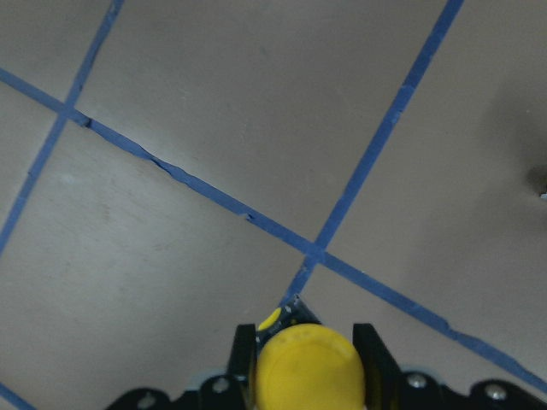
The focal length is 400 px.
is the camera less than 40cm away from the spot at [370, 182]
yes
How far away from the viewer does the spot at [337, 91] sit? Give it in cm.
It's about 29.2cm away.
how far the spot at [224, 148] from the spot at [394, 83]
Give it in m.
They're about 0.134m apart.
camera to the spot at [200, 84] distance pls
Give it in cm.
I'd say 31.1cm.
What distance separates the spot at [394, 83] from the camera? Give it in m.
I'd estimate 0.285m.
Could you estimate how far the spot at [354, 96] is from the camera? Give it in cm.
Looks like 29.0cm.
